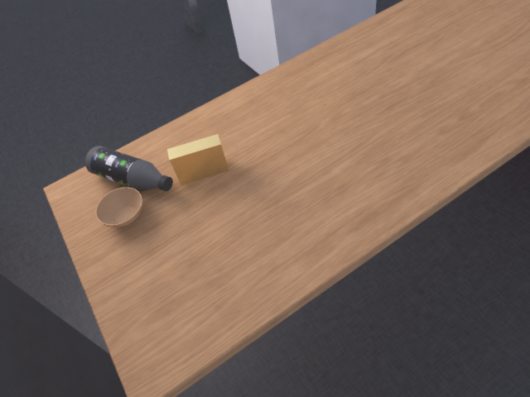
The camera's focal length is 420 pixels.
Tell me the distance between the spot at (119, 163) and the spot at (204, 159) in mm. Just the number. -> 175
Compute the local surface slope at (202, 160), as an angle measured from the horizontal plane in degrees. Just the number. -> 90
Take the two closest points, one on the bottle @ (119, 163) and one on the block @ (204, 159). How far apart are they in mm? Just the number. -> 11
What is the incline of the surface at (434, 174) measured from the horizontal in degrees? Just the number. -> 0
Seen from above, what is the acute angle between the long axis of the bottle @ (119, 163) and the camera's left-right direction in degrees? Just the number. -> 27
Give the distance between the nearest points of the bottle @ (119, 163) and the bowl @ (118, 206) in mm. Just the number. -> 6
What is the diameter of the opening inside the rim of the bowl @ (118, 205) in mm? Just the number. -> 88
